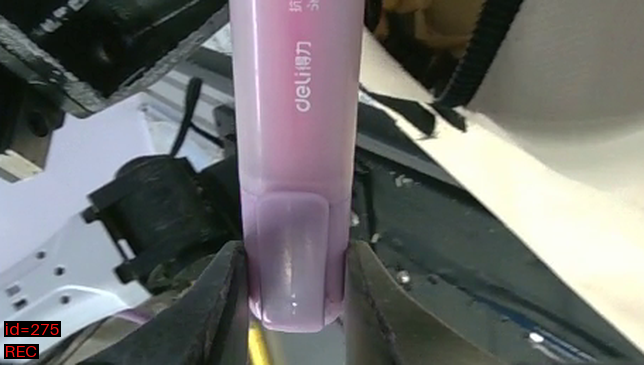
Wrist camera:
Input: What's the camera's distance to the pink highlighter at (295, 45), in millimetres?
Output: 104 mm
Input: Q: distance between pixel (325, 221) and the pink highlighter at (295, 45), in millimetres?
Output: 39 mm
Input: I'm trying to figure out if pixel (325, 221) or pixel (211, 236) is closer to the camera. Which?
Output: Pixel (325, 221)
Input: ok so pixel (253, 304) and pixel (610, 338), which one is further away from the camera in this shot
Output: Pixel (610, 338)
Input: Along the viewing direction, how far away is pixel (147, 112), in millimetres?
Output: 716 mm
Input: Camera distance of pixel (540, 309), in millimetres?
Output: 326 mm
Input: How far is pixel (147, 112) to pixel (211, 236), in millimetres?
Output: 367 mm
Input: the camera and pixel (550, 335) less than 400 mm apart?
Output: Yes
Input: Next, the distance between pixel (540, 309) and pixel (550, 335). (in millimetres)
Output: 16 mm
